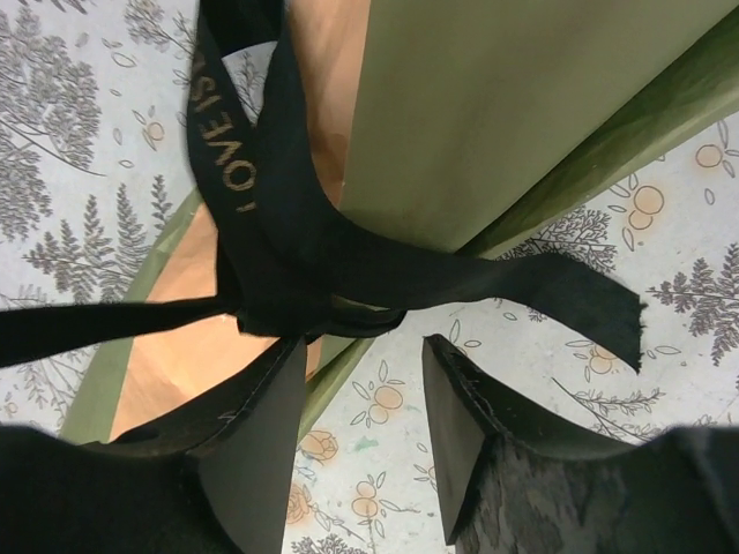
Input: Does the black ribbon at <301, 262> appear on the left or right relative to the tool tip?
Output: Should be left.
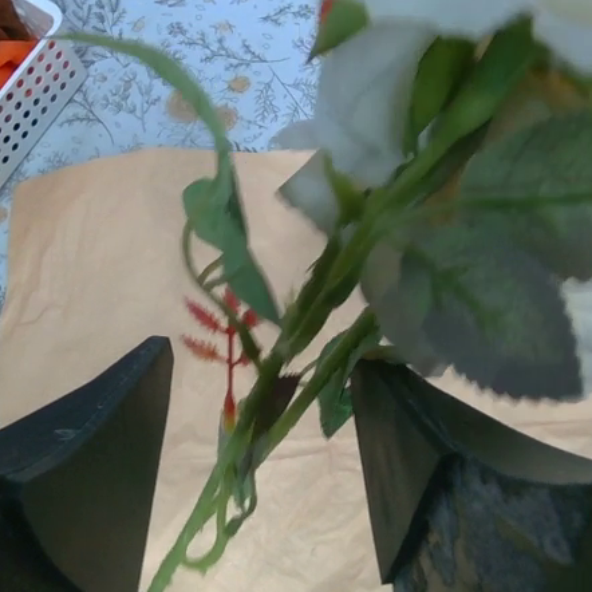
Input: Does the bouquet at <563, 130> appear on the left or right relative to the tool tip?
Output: Should be right.
